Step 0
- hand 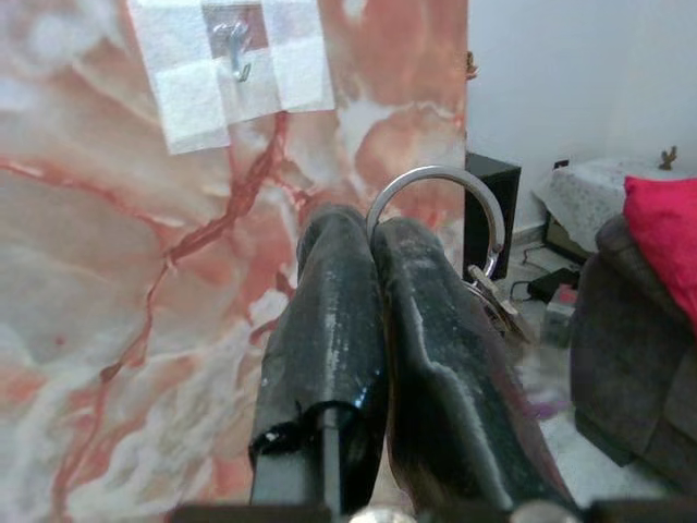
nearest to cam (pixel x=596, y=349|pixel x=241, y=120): Pixel x=241, y=120.
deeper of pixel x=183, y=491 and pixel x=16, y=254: Pixel x=183, y=491.
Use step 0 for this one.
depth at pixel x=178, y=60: 21.7 cm.
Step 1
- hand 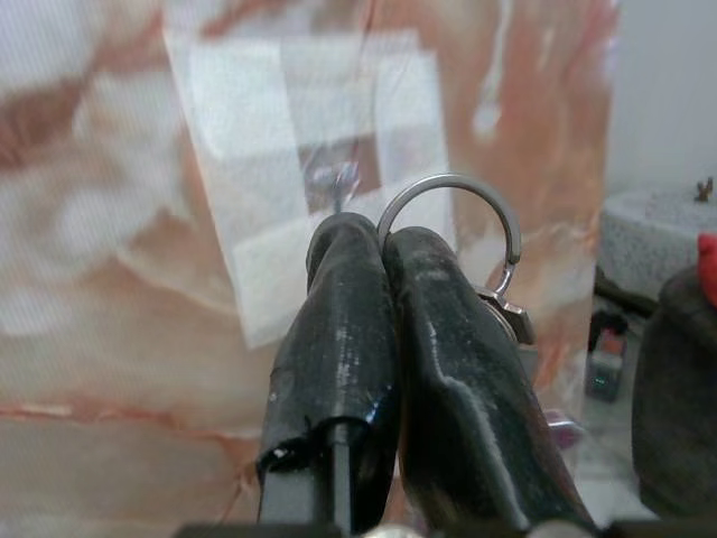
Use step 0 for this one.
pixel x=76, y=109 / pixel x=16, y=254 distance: 7.7 cm.
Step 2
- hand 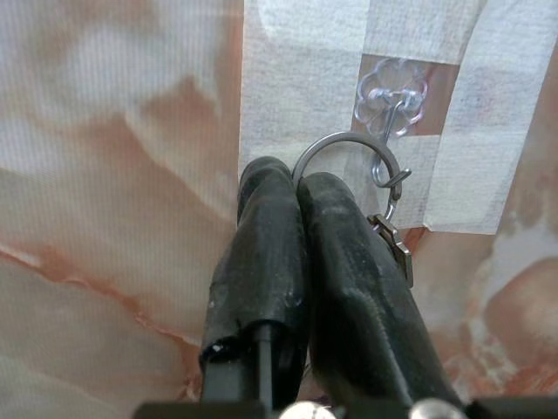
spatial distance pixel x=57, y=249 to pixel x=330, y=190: 8.2 cm.
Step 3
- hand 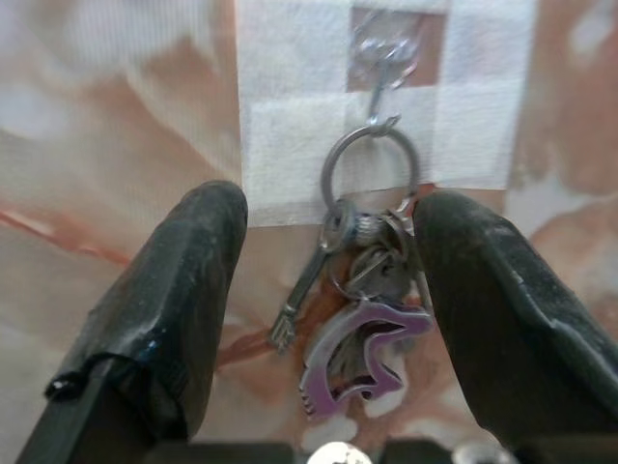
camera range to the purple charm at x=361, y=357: 14.8 cm.
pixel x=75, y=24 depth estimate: 9.9 cm.
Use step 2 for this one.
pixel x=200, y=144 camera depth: 9.7 cm.
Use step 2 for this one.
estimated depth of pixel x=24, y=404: 12.2 cm.
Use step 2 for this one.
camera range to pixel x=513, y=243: 13.6 cm.
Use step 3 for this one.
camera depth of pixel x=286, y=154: 12.2 cm.
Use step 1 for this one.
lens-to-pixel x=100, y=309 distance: 13.7 cm.
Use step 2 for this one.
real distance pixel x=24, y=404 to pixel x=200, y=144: 11.2 cm.
